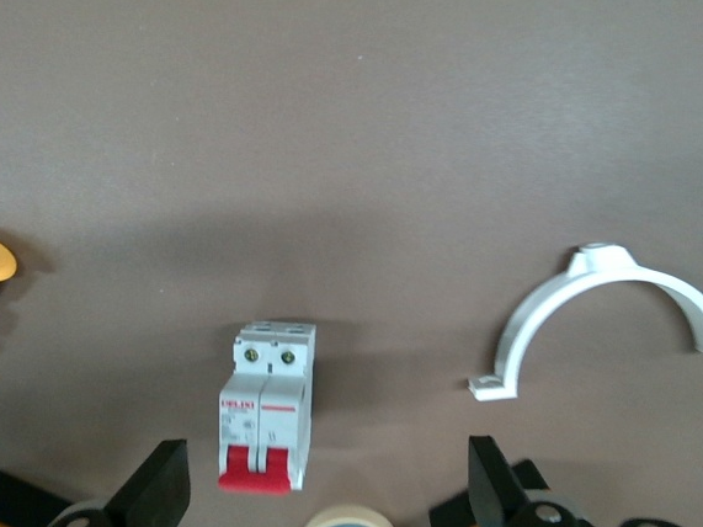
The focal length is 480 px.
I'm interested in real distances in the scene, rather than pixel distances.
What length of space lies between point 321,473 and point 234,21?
0.26 metres

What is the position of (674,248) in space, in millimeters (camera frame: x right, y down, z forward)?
(176, -8, 255)

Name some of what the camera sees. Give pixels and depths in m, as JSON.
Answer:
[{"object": "white clamp", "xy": [606, 266], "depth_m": 0.241}, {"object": "circuit breaker", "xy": [267, 404], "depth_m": 0.208}]

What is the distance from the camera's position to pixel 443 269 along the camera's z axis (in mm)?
261

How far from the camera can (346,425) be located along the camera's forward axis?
27.7 cm

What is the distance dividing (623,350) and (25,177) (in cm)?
34.5

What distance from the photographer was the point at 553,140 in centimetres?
24.8

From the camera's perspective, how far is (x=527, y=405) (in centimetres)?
27.2

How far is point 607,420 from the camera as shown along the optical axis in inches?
10.69

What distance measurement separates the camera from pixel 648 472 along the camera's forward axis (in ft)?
0.91

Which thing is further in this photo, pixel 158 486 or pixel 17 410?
pixel 17 410

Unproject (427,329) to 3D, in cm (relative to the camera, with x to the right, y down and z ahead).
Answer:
(4.3, 3.7, 26.6)

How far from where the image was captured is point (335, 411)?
27.6cm

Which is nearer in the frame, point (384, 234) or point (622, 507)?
point (384, 234)

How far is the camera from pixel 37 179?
0.855 feet

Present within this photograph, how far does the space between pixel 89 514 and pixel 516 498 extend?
0.10m

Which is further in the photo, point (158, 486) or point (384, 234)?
point (384, 234)

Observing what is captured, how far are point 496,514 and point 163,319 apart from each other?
0.699 ft
